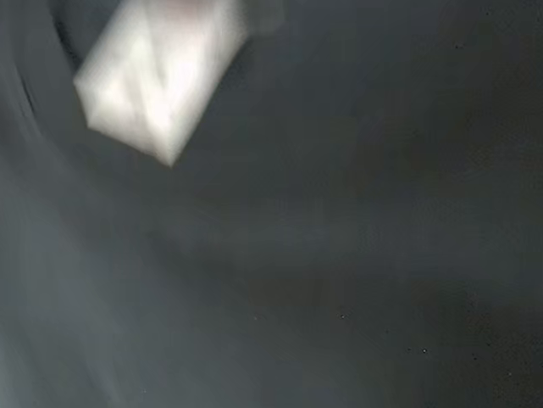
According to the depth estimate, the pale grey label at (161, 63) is 14.6 cm from the camera.
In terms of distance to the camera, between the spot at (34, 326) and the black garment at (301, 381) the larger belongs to the spot at (34, 326).
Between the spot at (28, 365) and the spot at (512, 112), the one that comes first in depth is the spot at (512, 112).
